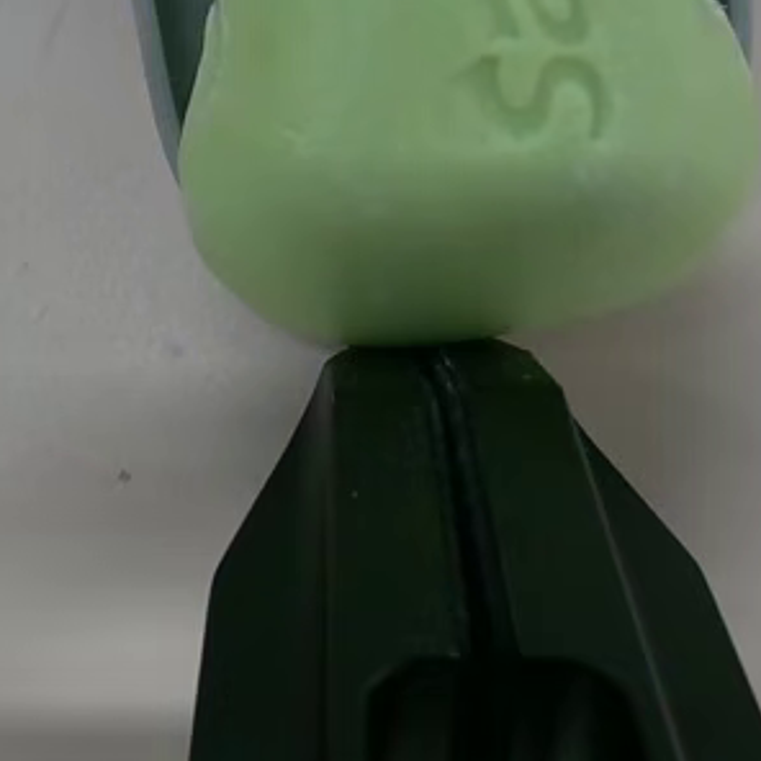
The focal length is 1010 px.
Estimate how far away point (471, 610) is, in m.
0.061
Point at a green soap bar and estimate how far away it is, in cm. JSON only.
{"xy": [474, 116], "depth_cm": 7.3}
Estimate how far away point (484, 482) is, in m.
0.066
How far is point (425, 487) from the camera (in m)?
0.067
